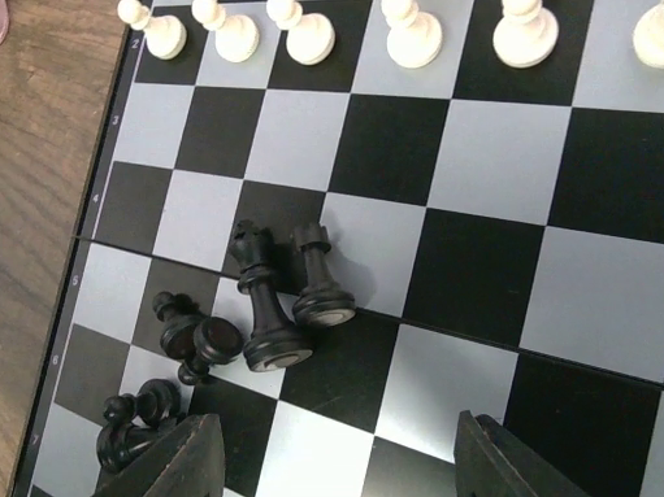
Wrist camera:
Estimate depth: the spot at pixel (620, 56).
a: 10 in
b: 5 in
b
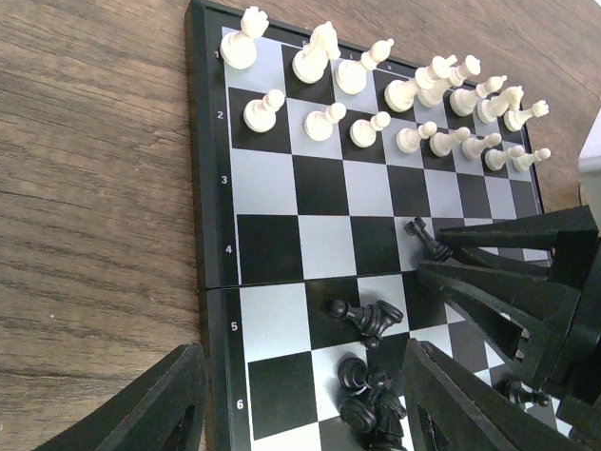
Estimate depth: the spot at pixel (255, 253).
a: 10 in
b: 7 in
b
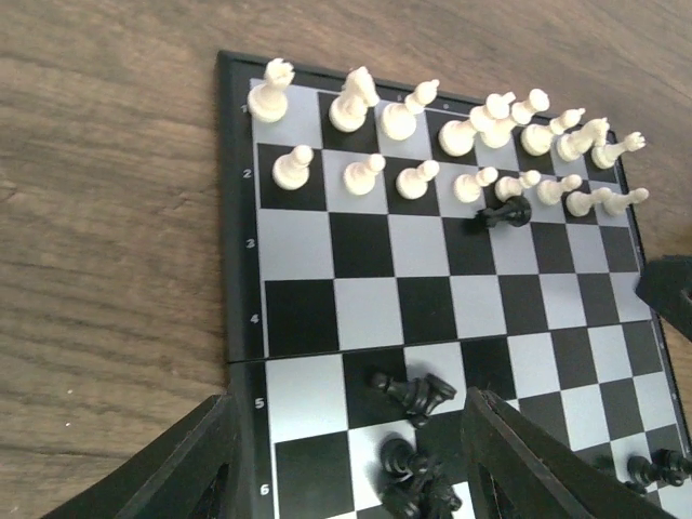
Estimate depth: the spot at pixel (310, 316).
7 in.
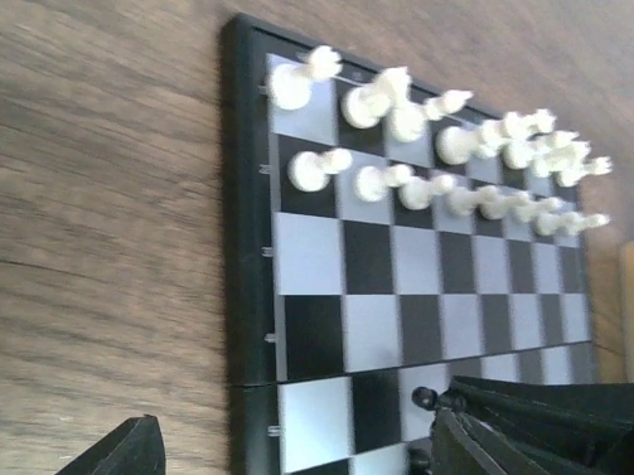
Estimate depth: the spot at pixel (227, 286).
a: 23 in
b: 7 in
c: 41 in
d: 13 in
b
